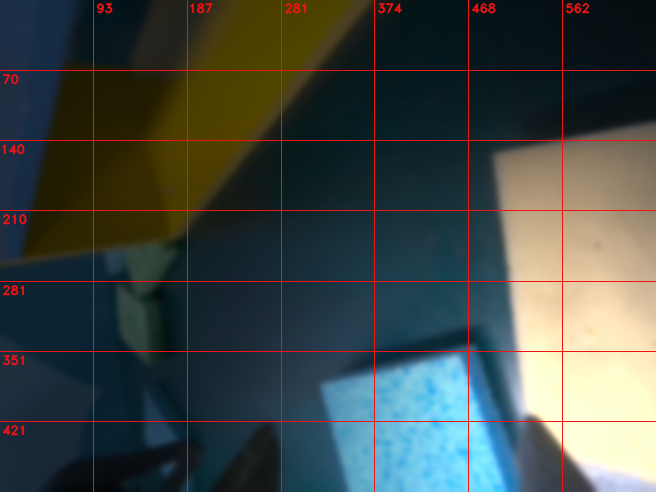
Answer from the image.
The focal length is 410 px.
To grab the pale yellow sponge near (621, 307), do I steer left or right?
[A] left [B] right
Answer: B
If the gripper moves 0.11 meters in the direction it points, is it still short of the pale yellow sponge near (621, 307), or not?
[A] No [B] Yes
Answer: A
